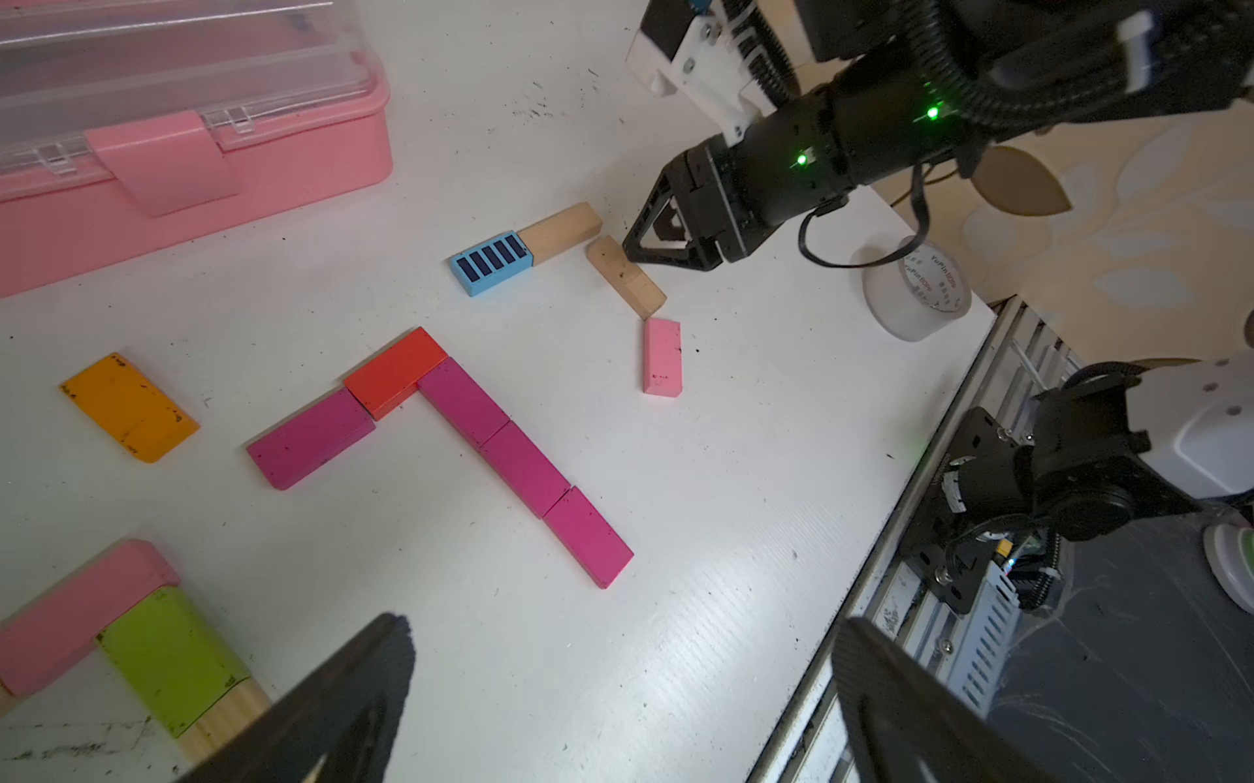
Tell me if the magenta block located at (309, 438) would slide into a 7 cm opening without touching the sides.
Yes.
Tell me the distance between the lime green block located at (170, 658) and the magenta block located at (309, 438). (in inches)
4.4
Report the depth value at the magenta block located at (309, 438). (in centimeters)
26.1
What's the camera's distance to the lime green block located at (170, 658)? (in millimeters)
209
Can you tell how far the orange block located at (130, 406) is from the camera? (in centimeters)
24.0
